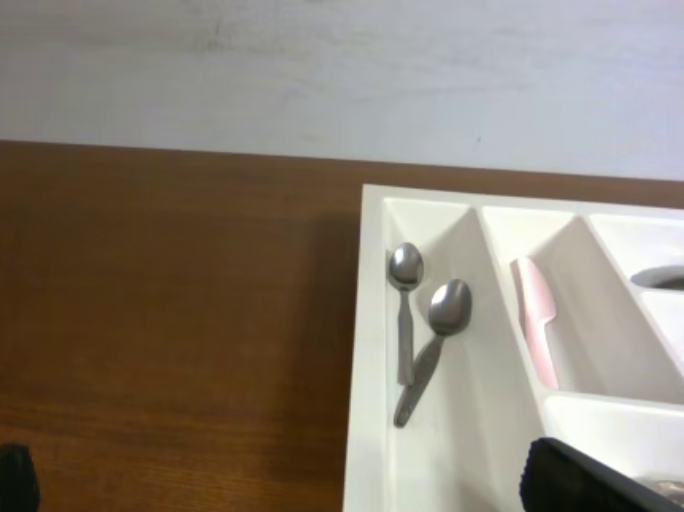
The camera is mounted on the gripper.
Along the approach vector, what's the offset from the TCP to the long shiny metal handle at (426, 365) in inches?
Answer:
8.2
Where is the spoon at (407, 260) left-right relative to the gripper fingers, and how far in inches? Count right as positive.
Answer:
3.8
I need to line up with the long shiny metal handle at (426, 365). How far sideways in inches? Positive means right.
Answer:
3.7
What is the projected distance from the fingertips to the spoon at (407, 260) along the approach direction in inches?
Answer:
12.0
